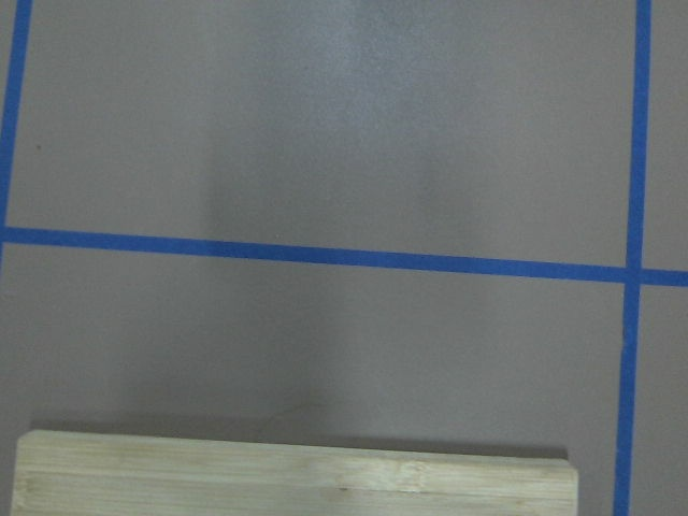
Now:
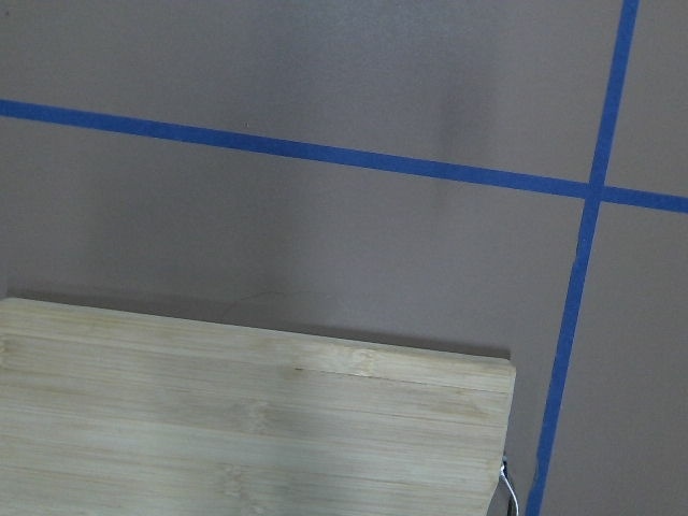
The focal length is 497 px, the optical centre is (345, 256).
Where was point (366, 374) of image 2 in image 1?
[416, 490]
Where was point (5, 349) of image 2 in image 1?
[28, 489]
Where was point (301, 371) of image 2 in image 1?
[346, 491]
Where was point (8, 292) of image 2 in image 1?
[31, 424]
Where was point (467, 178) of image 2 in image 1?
[500, 271]
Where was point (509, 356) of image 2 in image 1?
[566, 456]
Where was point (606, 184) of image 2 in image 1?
[644, 267]
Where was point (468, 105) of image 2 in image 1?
[493, 199]
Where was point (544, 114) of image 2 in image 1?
[570, 202]
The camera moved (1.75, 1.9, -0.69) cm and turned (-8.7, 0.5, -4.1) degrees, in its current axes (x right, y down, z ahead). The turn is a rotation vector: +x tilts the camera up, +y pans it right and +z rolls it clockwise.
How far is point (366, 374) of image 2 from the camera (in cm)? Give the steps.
Same point in image 1: (416, 490)
Lens distortion: small
Without the rotation = (416, 490) rotated by (8.7, -0.5, 4.1) degrees = (394, 407)
Shift in y = 407 - 374 = 33 px
Pixels from centre = 407 - 256 = 151 px
Depth = (focal length * move down - pixels from centre * move ahead) / shift = (497 * 1.9 - 151 * (-0.69)) / 33 = (944.3 - (-104.19)) / 33 = 1048.49 / 33 = 31.8 cm
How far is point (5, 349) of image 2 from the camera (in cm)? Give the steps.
Same point in image 1: (28, 489)
Lens distortion: small
Without the rotation = (28, 489) rotated by (8.7, -0.5, 4.1) degrees = (26, 382)
Shift in y = 382 - 349 = 33 px
Pixels from centre = 382 - 256 = 126 px
Depth = (focal length * move down - pixels from centre * move ahead) / shift = (497 * 1.9 - 126 * (-0.69)) / 33 = (944.3 - (-86.94)) / 33 = 1031.24 / 33 = 31.2 cm
